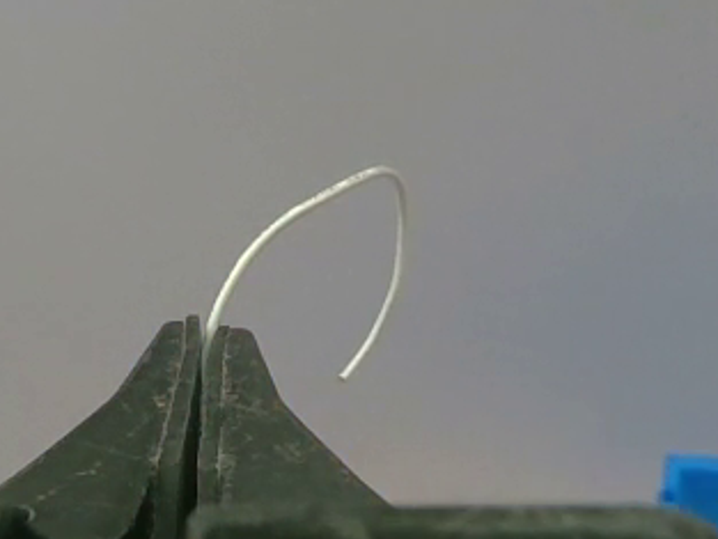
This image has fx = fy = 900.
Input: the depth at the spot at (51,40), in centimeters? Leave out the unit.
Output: 48.1
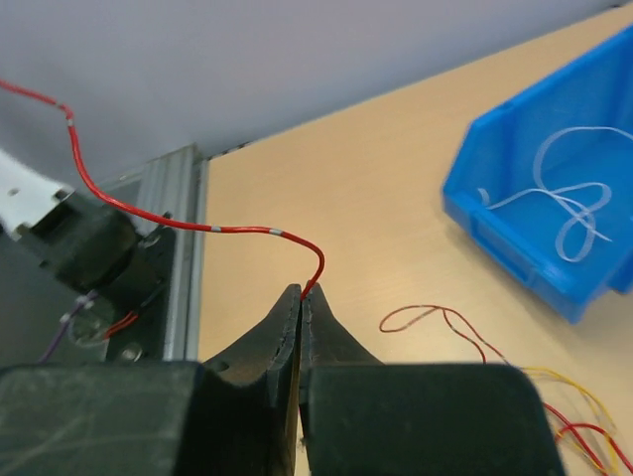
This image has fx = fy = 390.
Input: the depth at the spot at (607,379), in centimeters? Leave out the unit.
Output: 27.5
